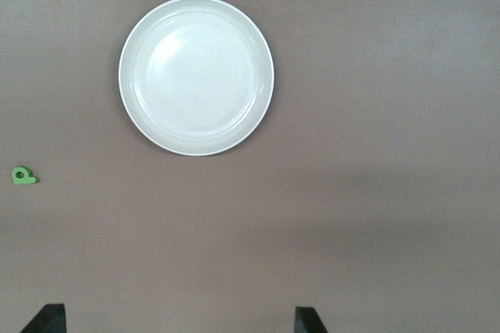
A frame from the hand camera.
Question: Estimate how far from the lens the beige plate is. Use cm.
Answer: It's 51.2 centimeters away.

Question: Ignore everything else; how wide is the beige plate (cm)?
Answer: Around 20.0 centimeters across.

